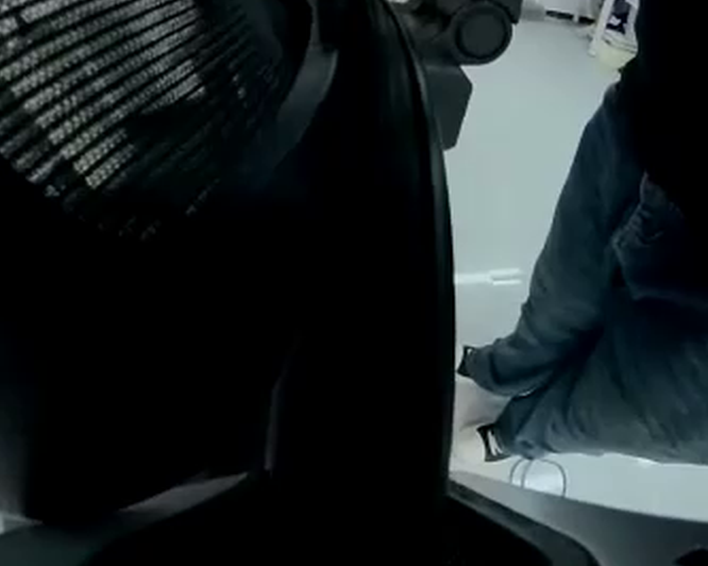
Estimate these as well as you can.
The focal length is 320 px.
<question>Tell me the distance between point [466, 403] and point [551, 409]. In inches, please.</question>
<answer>14.7 inches</answer>
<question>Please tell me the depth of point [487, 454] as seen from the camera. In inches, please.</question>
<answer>Estimated at 32.2 inches.</answer>
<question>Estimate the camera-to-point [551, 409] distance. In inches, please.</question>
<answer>Point [551, 409] sits about 23.5 inches away.</answer>
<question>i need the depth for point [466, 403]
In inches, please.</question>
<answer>That's 37.3 inches.</answer>
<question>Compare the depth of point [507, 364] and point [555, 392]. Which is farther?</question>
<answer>That's point [507, 364].</answer>
